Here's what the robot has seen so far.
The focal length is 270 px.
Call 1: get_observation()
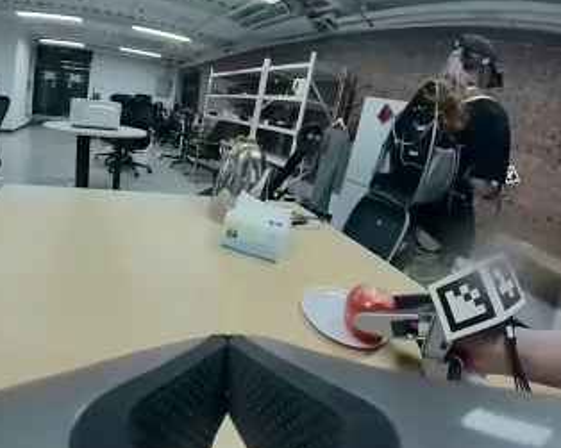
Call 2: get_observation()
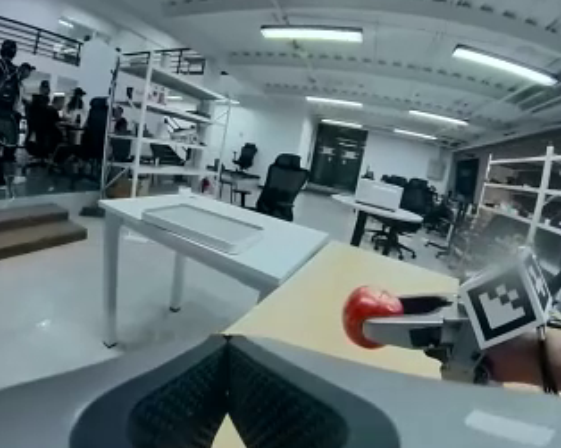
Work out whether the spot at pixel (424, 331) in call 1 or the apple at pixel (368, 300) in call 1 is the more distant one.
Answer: The apple at pixel (368, 300) in call 1
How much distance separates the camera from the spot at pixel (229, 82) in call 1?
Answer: 4.50 m
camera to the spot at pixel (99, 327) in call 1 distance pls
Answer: 0.28 m
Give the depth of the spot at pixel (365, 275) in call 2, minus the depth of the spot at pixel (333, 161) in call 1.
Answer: -2.04 m
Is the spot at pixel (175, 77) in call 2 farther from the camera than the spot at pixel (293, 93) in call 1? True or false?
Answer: False
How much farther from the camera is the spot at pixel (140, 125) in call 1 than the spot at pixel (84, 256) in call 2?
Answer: 1.55 m
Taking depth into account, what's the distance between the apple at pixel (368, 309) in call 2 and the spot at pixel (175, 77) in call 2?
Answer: 3.38 m
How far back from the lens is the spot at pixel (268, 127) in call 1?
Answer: 3.59 m
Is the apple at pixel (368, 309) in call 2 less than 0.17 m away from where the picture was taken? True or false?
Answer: False
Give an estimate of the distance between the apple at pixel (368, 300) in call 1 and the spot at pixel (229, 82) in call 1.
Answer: 5.03 m
